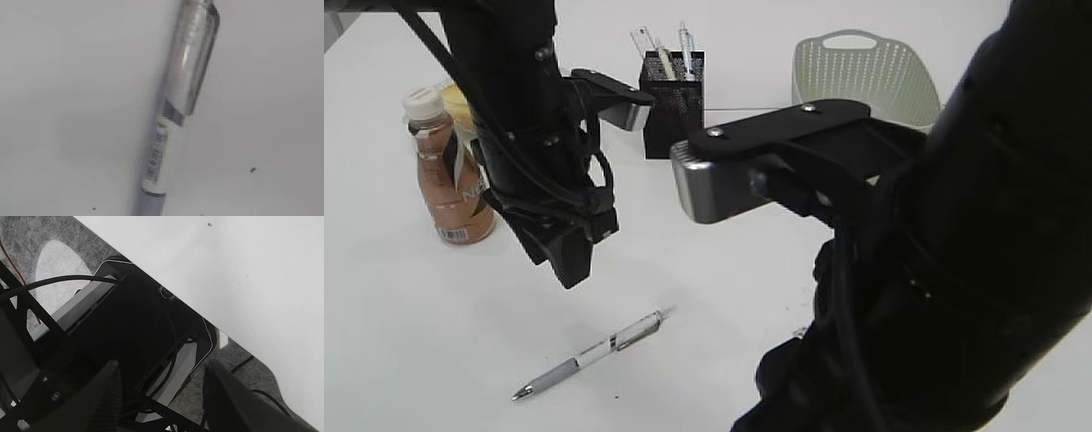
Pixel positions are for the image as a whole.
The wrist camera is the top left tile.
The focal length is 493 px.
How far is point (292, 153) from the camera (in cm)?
22.1
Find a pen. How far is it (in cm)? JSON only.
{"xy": [170, 141], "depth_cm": 20.4}
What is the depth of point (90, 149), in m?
0.21
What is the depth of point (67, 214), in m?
0.22
